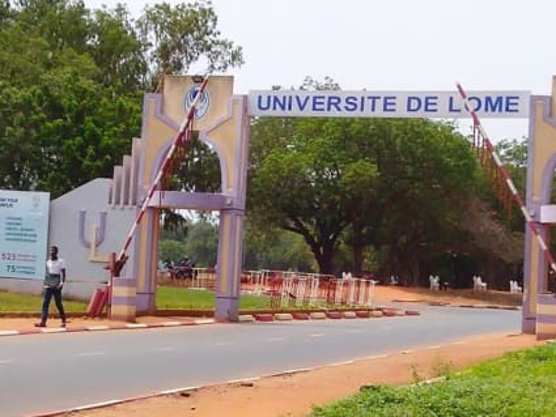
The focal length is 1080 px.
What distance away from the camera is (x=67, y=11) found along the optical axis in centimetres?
5441

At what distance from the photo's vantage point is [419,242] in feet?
213

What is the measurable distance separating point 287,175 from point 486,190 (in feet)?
55.2

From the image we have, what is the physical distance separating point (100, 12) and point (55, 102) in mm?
10965

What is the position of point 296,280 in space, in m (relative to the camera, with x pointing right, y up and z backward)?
(0.67, -2.61, -39.28)

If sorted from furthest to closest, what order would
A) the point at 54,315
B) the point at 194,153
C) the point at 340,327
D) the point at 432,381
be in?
the point at 194,153
the point at 340,327
the point at 54,315
the point at 432,381

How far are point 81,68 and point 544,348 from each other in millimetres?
35742

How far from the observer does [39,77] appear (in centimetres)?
4876

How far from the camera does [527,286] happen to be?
27.3 meters

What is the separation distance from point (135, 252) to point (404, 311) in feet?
54.4

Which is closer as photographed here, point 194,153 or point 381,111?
point 381,111

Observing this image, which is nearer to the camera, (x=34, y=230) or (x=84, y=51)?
(x=34, y=230)

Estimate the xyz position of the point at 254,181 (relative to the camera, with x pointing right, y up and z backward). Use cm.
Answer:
(-121, 141, -5576)

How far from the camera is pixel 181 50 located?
55172mm

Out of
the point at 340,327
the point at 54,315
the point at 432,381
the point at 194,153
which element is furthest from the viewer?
the point at 194,153

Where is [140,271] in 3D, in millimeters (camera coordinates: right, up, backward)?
(-3725, -1703, -29394)

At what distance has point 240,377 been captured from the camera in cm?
1575

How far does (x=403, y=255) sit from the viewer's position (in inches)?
2660

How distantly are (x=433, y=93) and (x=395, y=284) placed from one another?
1600 inches

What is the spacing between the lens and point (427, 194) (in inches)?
2239

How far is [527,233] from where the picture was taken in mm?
27412

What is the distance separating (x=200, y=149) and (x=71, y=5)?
434 inches

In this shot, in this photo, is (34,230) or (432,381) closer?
(432,381)
